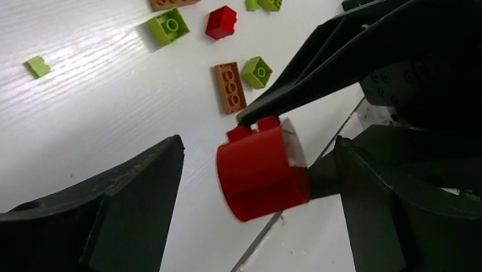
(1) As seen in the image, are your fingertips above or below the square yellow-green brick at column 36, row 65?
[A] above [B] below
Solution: [B] below
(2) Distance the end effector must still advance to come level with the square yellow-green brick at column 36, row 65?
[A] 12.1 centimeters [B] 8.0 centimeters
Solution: [A] 12.1 centimeters
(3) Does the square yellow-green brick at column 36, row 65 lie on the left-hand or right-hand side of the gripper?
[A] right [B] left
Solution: [B] left
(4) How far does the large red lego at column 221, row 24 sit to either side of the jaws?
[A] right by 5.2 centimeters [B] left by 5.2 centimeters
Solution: [B] left by 5.2 centimeters
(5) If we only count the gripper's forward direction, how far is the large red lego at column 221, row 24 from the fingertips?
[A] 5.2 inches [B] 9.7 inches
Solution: [B] 9.7 inches
